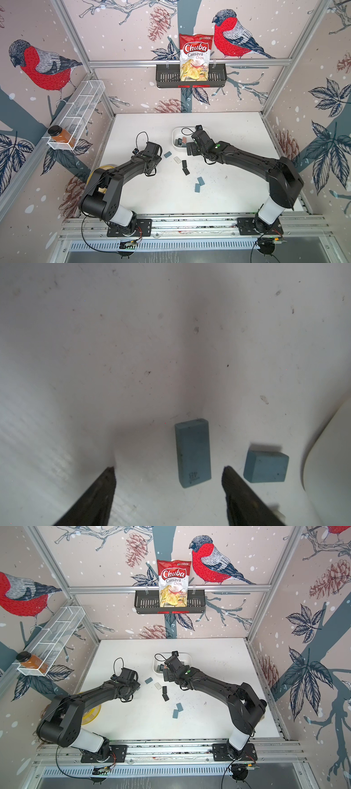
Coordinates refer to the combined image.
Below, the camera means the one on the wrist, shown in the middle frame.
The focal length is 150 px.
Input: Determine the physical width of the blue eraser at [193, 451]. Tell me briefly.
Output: 2.6 centimeters
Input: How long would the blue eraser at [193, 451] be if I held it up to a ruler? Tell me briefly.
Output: It's about 4.6 centimeters long.
